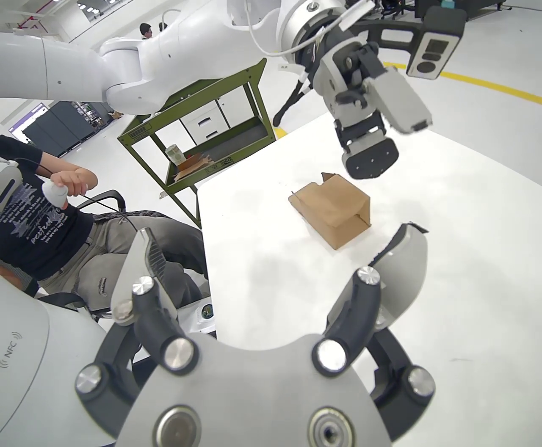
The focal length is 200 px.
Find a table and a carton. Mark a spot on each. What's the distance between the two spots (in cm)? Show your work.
Table: at (457, 253), depth ~ 27.7 cm
Carton: at (335, 208), depth ~ 33.0 cm
Difference across the image ~ 18.5 cm
Depth difference = 33.0 - 27.7 = 5.3 cm
Straight-line distance = sqrt(difference across the image**2 + depth difference**2) = sqrt(18.5**2 + 5.3**2) = 19.2 cm
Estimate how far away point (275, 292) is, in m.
0.365
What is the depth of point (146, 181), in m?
2.244
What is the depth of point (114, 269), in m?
0.646
